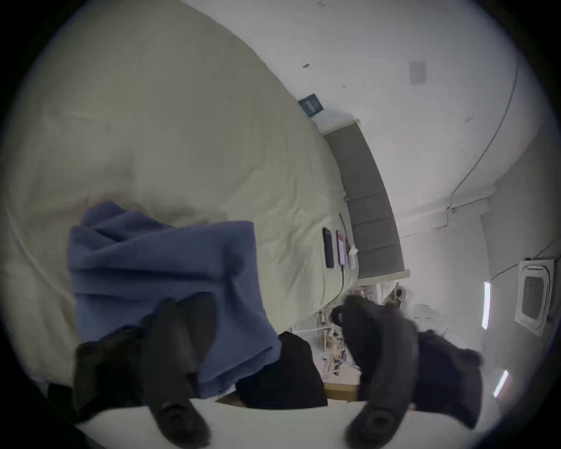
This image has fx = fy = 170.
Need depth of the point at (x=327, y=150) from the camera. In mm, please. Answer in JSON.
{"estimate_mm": 1055}
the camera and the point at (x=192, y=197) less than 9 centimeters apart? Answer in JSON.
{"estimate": false}
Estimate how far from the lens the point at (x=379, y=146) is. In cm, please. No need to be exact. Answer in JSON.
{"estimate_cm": 142}
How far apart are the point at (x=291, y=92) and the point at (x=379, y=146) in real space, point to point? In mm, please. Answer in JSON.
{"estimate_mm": 1110}
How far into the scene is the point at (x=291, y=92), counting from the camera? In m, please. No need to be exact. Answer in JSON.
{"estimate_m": 0.89}
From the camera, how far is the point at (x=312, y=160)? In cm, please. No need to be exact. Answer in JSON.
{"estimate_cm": 69}
